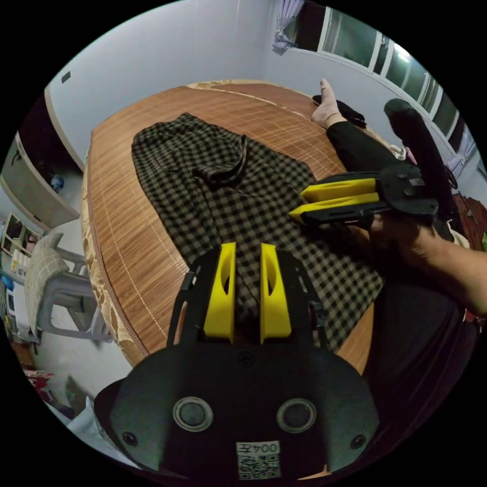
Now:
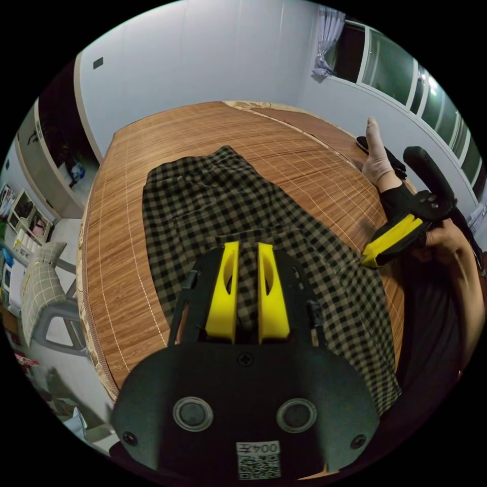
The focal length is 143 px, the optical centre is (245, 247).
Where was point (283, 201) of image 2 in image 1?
[223, 133]
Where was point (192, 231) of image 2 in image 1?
[164, 156]
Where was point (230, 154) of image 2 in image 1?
[187, 116]
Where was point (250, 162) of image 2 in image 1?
[205, 119]
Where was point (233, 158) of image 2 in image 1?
[190, 118]
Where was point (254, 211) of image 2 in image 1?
[202, 139]
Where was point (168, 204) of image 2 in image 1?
[148, 150]
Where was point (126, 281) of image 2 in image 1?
[121, 195]
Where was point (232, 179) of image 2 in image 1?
[188, 128]
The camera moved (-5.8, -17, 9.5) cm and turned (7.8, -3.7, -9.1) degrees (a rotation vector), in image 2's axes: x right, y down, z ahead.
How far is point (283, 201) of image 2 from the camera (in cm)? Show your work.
Same point in image 1: (223, 133)
Lens distortion: too large to triangulate
Depth: about 23.6 cm
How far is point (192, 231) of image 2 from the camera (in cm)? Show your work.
Same point in image 1: (164, 156)
Lens distortion: too large to triangulate
Depth: about 19.3 cm
